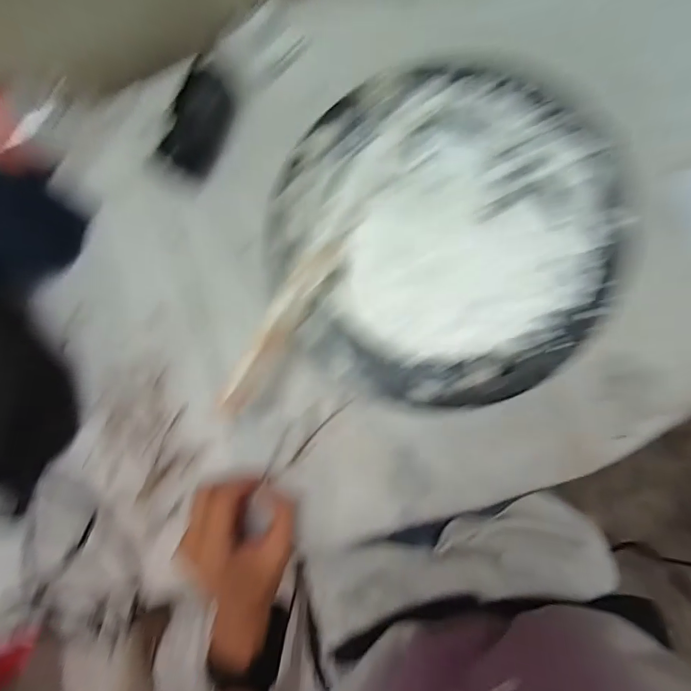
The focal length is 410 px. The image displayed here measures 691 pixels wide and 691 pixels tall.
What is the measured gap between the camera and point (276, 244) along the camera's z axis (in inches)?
13.56

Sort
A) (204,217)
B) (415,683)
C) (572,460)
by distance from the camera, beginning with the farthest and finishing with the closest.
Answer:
(204,217), (572,460), (415,683)

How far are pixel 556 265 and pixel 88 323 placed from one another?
439mm

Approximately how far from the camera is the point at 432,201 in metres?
0.33

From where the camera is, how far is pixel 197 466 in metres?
0.40

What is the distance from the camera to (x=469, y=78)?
0.31 m

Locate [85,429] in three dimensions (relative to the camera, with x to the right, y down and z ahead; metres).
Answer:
(-0.270, 0.088, 0.421)

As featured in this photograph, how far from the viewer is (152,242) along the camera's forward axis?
398 mm

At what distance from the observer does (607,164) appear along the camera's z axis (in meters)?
0.30

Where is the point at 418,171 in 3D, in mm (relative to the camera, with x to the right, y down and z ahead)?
(60, -142, 330)

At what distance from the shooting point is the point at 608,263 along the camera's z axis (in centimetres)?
29.8

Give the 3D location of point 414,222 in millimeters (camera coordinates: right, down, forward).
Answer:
(56, -100, 330)

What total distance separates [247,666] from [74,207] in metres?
0.46

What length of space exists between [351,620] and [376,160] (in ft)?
1.47

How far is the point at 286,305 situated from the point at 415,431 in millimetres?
161

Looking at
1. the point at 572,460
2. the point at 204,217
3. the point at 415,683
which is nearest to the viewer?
the point at 415,683

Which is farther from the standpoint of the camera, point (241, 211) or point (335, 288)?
point (241, 211)

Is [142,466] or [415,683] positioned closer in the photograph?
[415,683]

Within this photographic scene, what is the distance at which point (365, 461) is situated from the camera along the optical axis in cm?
36.9

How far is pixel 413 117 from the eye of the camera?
1.063 ft

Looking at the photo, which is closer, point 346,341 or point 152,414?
point 346,341

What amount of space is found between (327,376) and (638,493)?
3.384ft

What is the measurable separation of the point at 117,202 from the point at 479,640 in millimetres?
505
